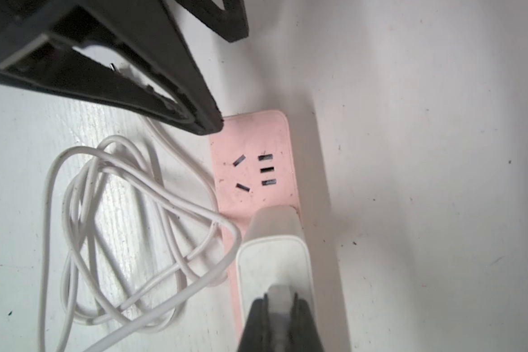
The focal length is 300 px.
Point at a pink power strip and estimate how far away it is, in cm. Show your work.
Pixel: (252, 149)
Edge pixels: (215, 178), (294, 167)
Size in pixels = √((294 − 215)² + (178 − 167)²) = 80 px
Physical size ≈ 4.1 cm
Distance from the camera = focal length × physical size ÷ size in pixels = 300 × 4.1 ÷ 80 = 15.4 cm
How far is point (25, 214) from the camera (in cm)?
18.5
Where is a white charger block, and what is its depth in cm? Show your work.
Pixel: (273, 258)
Edge pixels: (236, 264), (309, 258)
Size in pixels = √((309 − 236)² + (264 − 258)²) = 73 px
Physical size ≈ 2.4 cm
Distance from the camera = focal length × physical size ÷ size in pixels = 300 × 2.4 ÷ 73 = 9.9 cm
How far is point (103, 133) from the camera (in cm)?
18.3
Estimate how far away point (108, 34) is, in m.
0.08
